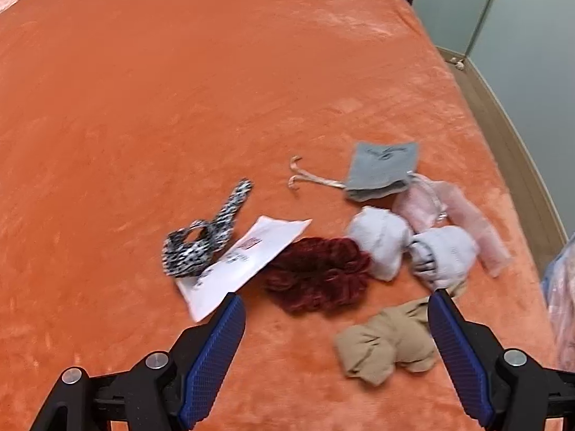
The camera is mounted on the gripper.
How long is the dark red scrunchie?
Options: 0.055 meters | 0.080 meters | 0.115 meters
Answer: 0.080 meters
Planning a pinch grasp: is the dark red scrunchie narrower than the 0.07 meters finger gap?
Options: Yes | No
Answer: Yes
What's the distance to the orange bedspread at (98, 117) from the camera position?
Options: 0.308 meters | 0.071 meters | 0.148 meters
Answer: 0.308 meters
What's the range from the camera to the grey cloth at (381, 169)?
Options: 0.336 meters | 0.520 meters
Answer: 0.336 meters
